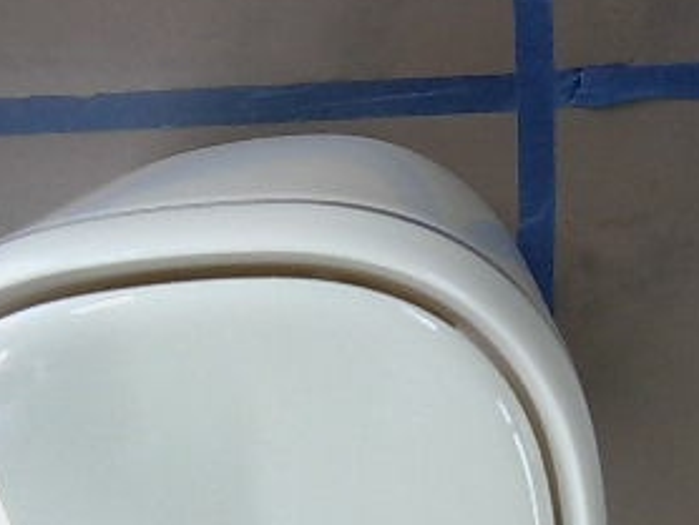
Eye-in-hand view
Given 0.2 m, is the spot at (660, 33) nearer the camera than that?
No
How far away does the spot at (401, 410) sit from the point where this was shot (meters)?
0.185 m
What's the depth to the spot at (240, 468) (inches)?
7.4 in
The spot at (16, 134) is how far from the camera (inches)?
12.6 in
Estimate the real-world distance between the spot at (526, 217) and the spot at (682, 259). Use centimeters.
4.5 cm
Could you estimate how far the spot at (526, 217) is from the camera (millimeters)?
316 mm
